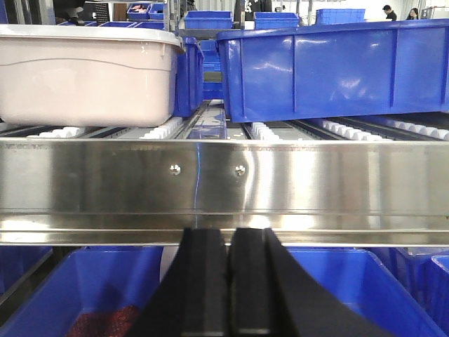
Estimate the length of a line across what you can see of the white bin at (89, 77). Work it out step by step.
Real size: about 15.1 cm
Endpoints: (89, 125), (91, 26)
Apparent size = sqrt((91 - 89)^2 + (125 - 26)^2) = 99 px
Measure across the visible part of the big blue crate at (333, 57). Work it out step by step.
Real size: about 16.8 cm
Endpoints: (332, 25), (337, 116)
Apparent size = sqrt((337 - 332)^2 + (116 - 25)^2) = 91 px
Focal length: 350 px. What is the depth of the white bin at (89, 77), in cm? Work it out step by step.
Depth = focal length * real size / apparent size = 350 * 15.1 / 99 = 53.4 cm
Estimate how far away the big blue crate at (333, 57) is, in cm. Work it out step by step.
Depth = focal length * real size / apparent size = 350 * 16.8 / 91 = 64.6 cm
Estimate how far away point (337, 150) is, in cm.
30.1
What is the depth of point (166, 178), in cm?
31.1
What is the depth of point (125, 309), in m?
0.875
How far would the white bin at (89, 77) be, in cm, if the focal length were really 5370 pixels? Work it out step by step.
Depth = focal length * real size / apparent size = 5370 * 15.1 / 99 = 819.1 cm
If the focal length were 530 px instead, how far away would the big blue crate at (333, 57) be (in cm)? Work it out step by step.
Depth = focal length * real size / apparent size = 530 * 16.8 / 91 = 97.8 cm
